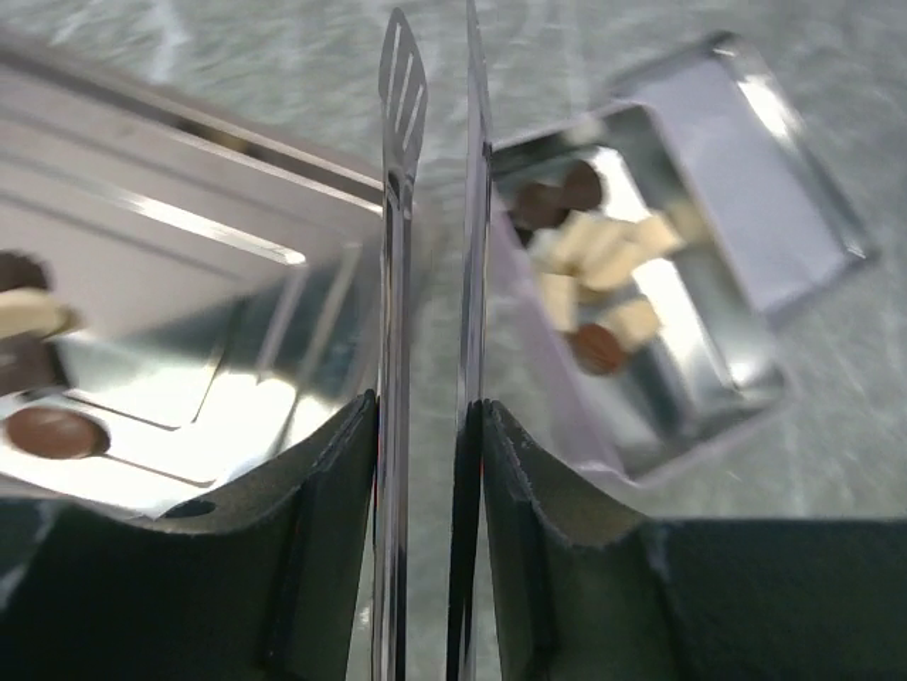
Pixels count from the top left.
What is the forward (approach-axis) distance from the jaw tips to the dark chocolate seen at 584,185 (millimetres)? -> 199 mm
Where's the dark chocolate seen at 584,185 relative to the claw, left or right? -> Right
